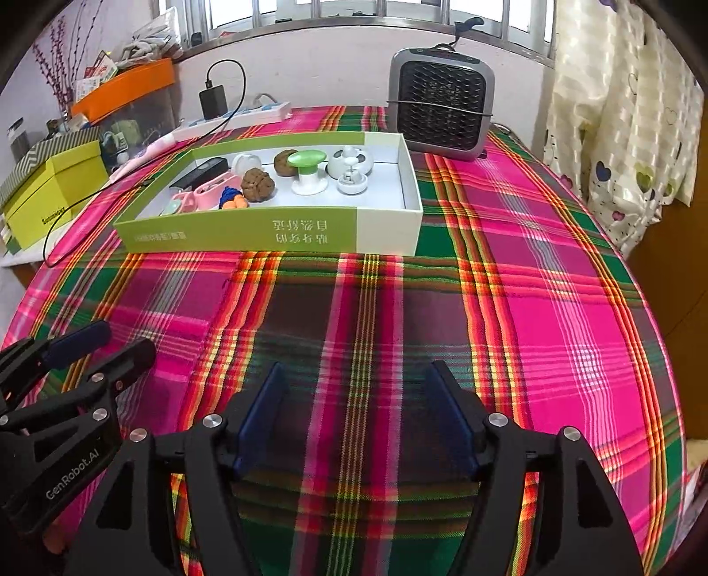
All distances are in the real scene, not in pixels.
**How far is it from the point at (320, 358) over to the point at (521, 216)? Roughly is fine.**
~9 in

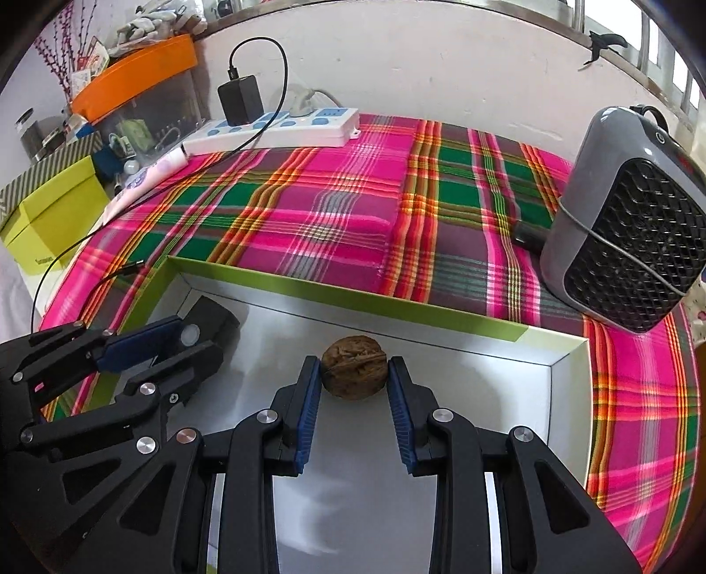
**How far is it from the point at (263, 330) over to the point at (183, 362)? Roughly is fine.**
~2 in

